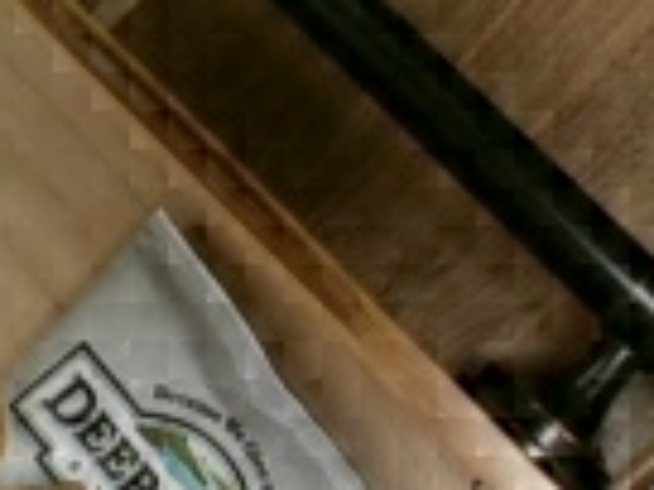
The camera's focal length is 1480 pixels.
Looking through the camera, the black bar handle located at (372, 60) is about 0.382 meters away.
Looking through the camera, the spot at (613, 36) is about 0.444 meters away.
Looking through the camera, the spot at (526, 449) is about 0.350 meters away.
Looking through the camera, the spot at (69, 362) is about 0.416 meters away.
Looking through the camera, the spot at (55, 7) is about 0.375 meters away.
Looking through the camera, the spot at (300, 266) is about 0.357 meters away.
